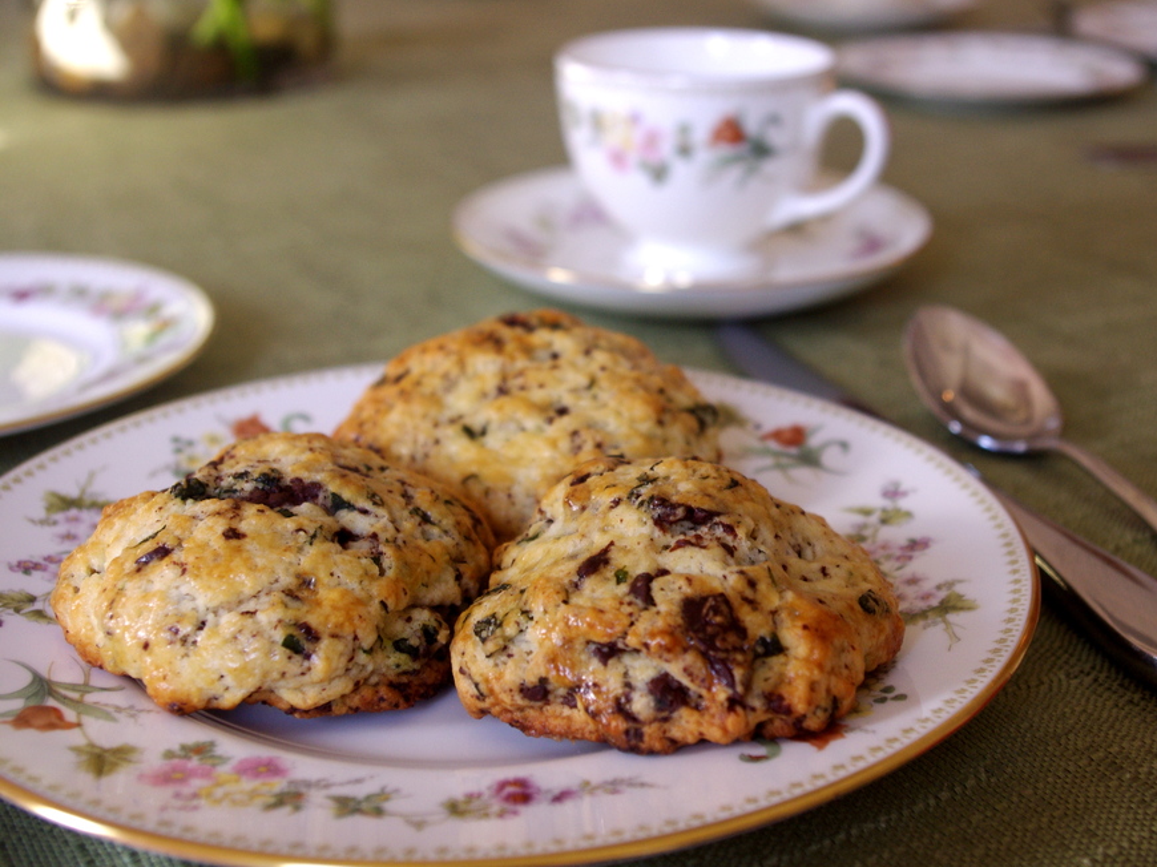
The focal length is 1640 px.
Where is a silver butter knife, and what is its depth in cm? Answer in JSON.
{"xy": [1079, 573], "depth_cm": 33.8}
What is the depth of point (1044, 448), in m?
0.401
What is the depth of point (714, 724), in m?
0.288
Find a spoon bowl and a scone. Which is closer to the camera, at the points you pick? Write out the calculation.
Spoon bowl: pixel (980, 383), depth ≈ 42.4 cm
Scone: pixel (672, 615), depth ≈ 29.6 cm
Compare the depths: 29.6 < 42.4
Closer: scone
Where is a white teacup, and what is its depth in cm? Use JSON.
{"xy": [706, 138], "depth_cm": 47.0}
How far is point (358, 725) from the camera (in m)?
0.308
